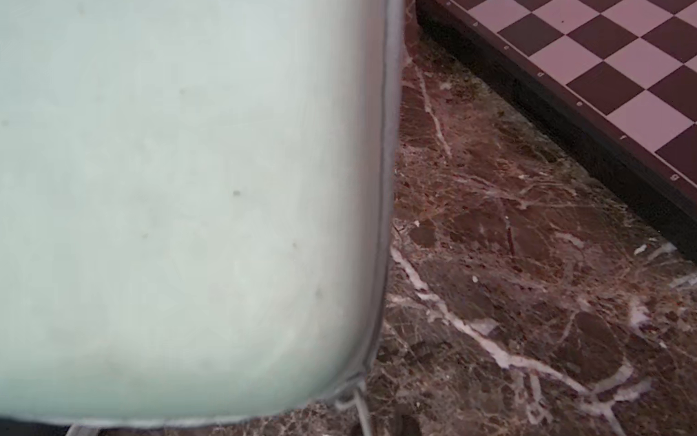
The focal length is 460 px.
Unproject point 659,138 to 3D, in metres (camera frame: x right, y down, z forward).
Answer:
(0.172, -0.041, 0.242)

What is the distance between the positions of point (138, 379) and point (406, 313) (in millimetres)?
198

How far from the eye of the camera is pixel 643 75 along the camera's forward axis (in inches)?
10.45

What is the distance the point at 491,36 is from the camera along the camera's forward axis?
30.7cm

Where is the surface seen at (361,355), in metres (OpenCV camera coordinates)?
(0.002, 0.017, 0.065)

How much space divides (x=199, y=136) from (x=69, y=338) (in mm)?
30

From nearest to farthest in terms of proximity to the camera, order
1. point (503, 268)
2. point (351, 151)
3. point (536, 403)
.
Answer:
point (351, 151) → point (536, 403) → point (503, 268)

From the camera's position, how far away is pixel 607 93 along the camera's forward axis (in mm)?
264

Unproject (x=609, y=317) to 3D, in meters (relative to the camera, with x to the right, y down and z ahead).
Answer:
(0.133, 0.047, 0.230)

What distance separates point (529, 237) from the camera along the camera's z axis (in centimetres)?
26.0

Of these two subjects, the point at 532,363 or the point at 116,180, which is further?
the point at 532,363

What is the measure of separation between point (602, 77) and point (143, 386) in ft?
0.965

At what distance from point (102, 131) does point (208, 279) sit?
0.080 ft

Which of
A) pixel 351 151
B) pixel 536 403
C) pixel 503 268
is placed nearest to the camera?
pixel 351 151

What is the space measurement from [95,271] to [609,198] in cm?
27.3

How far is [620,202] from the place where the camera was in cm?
26.0

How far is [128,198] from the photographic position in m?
0.065

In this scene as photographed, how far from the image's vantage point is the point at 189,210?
64mm

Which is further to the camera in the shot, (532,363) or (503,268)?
(503,268)

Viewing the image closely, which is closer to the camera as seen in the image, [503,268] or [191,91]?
[191,91]

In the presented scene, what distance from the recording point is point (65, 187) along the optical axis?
65 mm

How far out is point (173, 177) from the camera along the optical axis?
6.5 centimetres

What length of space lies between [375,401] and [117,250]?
0.190 m
